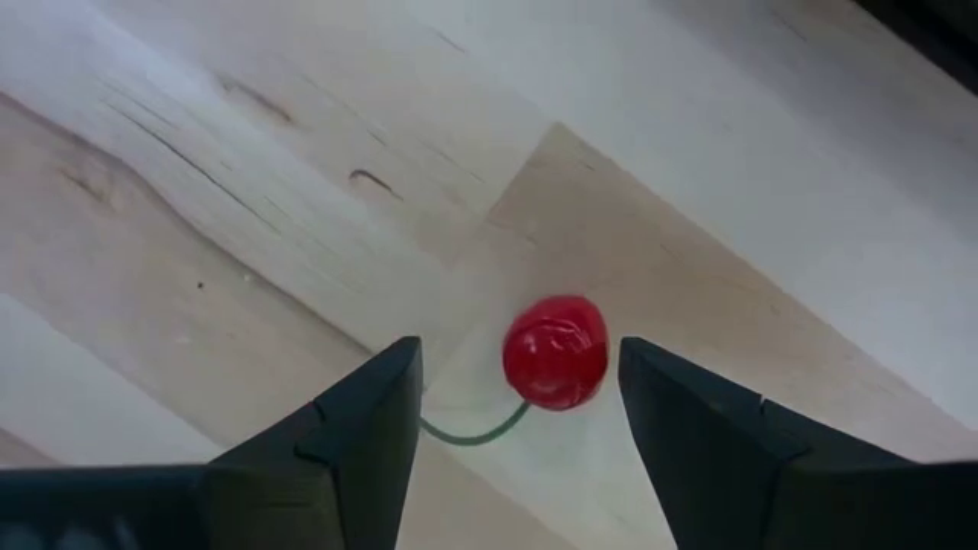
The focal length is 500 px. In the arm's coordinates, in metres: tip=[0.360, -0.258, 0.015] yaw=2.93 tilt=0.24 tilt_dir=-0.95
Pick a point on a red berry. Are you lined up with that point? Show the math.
Red berry: at (553, 352)
Spot straight below the gripper: (535, 356)
Offset right in the picture ~ 0.004 m
Offset up in the picture ~ 0.001 m
Picture right, in the arm's axes = (cos(yaw), sin(yaw)) = (cos(2.93), sin(2.93)) = (-0.978, 0.210)
Picture up, in the arm's axes = (-sin(yaw), cos(yaw)) = (-0.210, -0.978)
Move = offset right * picture right + offset up * picture up = 0.004 * (-0.978, 0.210) + 0.001 * (-0.210, -0.978) = (-0.004, 0.000) m
Target = tip + move = (0.360, -0.258) + (-0.004, 0.000) = (0.356, -0.258) m
Length of the move = sqrt((-0.004)**2 + 0.000**2) = 0.004 m
Lined up (within 0.02 m)? 0.004 < 0.02, so yes
